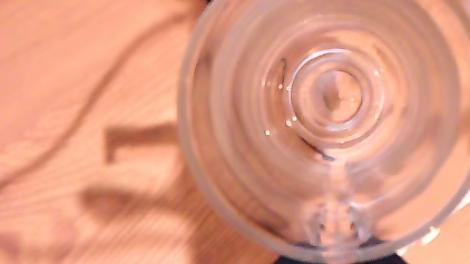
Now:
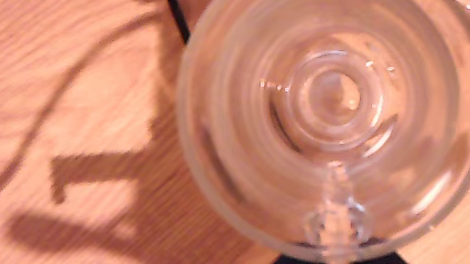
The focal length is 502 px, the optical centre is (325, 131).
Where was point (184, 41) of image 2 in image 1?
hidden
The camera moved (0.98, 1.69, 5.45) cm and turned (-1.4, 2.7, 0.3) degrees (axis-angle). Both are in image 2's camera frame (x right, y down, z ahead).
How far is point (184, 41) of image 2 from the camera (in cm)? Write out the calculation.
Match in image 1: hidden, so can't triangulate
Estimated depth ≈ 23.0 cm
